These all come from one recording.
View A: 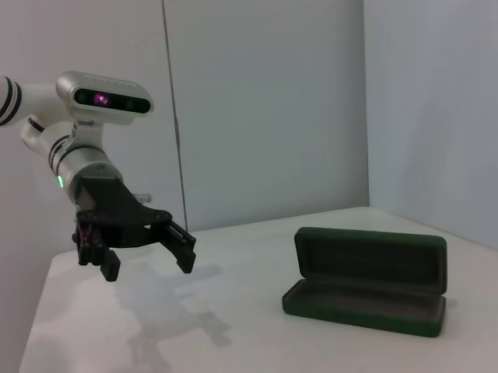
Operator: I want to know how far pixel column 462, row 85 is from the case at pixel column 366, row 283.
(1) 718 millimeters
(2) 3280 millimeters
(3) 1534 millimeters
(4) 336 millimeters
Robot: (4) 336 millimeters
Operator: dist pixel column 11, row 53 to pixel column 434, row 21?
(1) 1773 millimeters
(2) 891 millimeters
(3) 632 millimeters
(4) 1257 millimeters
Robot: (3) 632 millimeters
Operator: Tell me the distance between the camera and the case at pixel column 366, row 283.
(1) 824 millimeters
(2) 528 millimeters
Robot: (2) 528 millimeters
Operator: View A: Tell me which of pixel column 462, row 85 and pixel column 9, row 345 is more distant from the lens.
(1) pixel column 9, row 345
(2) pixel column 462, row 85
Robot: (1) pixel column 9, row 345
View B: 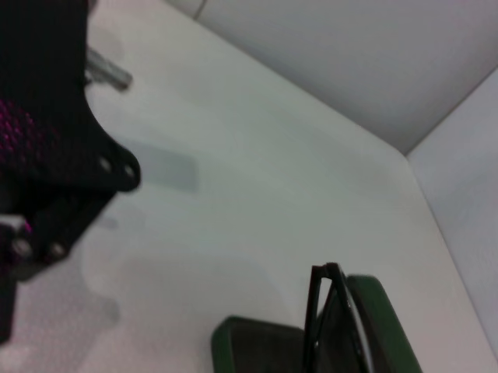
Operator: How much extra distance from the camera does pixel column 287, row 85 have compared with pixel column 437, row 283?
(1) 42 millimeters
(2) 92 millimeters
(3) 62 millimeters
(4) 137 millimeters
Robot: (4) 137 millimeters
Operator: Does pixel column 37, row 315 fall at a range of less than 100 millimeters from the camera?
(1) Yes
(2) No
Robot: (2) No
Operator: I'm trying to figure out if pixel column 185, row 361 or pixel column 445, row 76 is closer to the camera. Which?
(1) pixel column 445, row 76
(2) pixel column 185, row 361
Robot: (2) pixel column 185, row 361
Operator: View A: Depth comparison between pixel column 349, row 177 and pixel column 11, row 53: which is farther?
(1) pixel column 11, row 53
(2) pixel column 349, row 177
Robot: (2) pixel column 349, row 177
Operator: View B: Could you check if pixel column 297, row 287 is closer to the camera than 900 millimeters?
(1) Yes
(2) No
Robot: (1) Yes
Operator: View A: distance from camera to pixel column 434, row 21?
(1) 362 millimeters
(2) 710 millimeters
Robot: (2) 710 millimeters
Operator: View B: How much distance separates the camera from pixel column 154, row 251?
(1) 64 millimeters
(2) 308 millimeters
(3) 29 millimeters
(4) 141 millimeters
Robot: (2) 308 millimeters
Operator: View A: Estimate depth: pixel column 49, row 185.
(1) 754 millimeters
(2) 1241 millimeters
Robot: (1) 754 millimeters
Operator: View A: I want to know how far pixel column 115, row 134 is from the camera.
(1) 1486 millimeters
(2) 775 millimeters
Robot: (2) 775 millimeters
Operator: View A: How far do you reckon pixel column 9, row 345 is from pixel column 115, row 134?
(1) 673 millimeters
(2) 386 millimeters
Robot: (2) 386 millimeters
